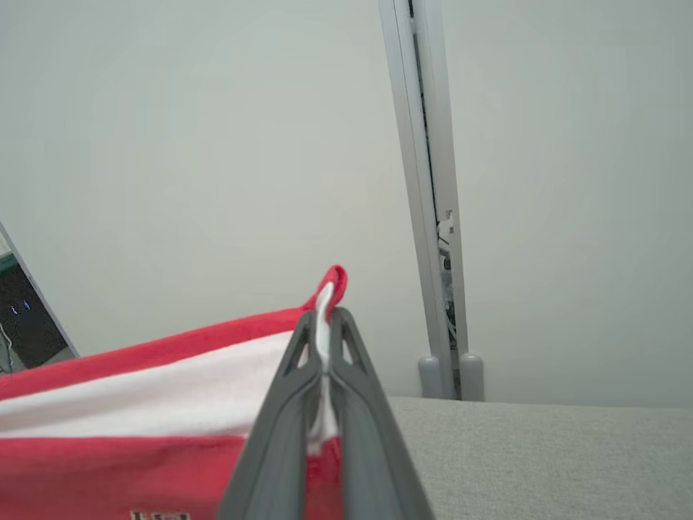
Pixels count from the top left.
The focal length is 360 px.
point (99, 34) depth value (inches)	22
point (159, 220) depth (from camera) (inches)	27
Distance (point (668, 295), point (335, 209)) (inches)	19
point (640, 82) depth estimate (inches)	17
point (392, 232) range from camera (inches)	23
